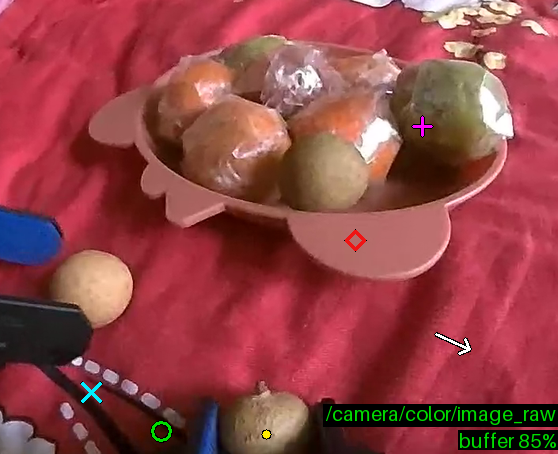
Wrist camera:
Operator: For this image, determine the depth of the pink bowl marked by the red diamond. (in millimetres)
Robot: 135 millimeters
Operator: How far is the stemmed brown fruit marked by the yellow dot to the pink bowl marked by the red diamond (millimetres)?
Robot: 59 millimeters
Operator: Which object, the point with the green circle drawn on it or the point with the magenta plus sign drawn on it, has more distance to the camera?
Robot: the point with the magenta plus sign drawn on it
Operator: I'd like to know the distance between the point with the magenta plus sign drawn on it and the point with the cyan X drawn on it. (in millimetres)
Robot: 138 millimeters
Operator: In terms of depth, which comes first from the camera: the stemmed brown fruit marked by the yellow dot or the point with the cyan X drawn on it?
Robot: the stemmed brown fruit marked by the yellow dot
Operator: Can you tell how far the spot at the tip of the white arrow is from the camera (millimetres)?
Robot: 122 millimeters
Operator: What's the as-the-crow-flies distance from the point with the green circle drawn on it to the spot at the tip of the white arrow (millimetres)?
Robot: 87 millimeters
